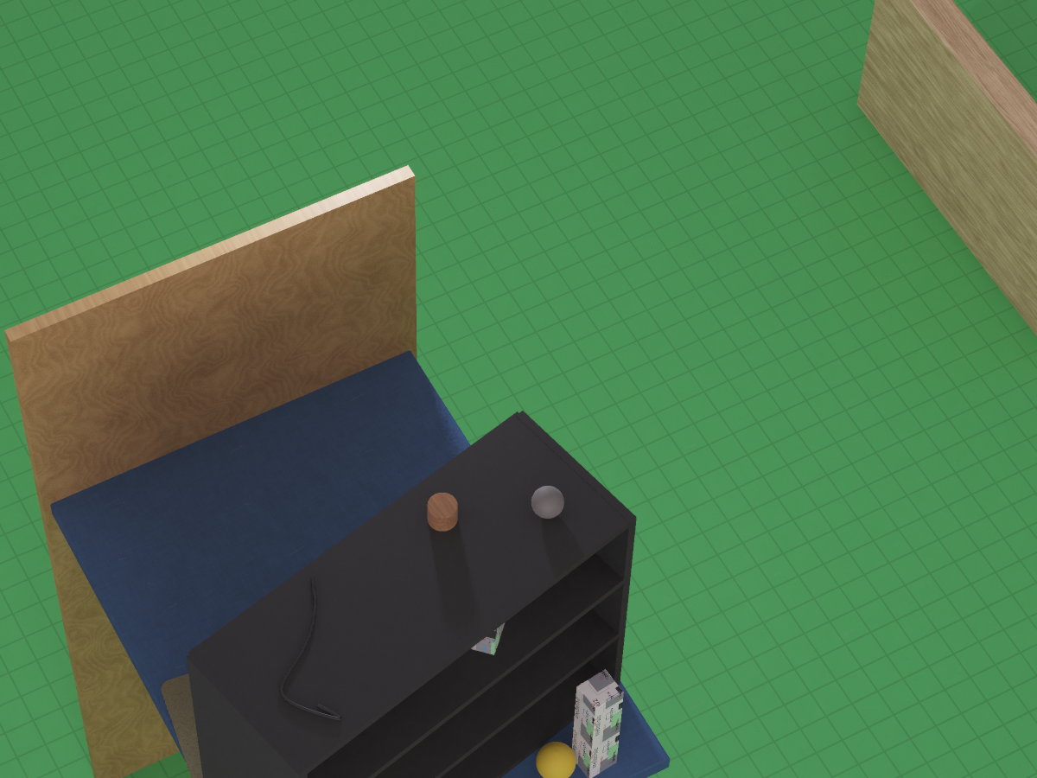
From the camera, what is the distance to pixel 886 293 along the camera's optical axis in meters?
5.504

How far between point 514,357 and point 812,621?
72.5 cm

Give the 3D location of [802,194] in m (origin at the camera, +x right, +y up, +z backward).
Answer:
(0.520, 0.355, -5.626)

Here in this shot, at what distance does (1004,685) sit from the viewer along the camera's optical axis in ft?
16.593

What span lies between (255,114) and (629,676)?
135.7 centimetres

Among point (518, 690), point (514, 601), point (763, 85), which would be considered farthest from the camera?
point (763, 85)

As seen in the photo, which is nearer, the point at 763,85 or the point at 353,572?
the point at 353,572

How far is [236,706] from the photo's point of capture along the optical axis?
357.5cm

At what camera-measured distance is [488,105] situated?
5729 mm

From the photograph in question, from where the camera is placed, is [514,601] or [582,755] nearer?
[514,601]

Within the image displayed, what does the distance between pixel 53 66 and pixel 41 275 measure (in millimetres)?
487

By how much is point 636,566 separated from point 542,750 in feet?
3.997

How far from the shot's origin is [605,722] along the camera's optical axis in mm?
3893

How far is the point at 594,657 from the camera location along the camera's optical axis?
4.063 meters

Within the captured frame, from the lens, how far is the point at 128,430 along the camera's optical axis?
418.1 centimetres

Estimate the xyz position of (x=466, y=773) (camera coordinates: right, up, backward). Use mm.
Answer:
(-68, -498, -3987)

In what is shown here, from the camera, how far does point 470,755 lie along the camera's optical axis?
4.001m

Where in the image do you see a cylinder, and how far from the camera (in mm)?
(442, 512), 3695 mm
